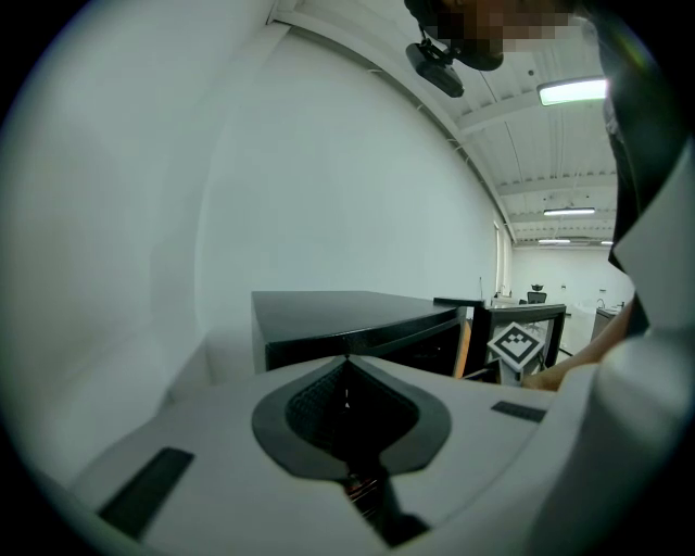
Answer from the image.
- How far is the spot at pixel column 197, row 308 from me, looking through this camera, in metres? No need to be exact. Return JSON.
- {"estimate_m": 0.42}
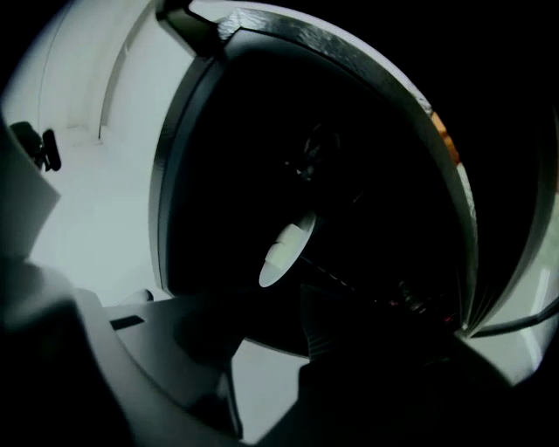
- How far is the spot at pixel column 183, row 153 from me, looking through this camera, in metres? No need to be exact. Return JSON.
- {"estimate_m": 0.07}
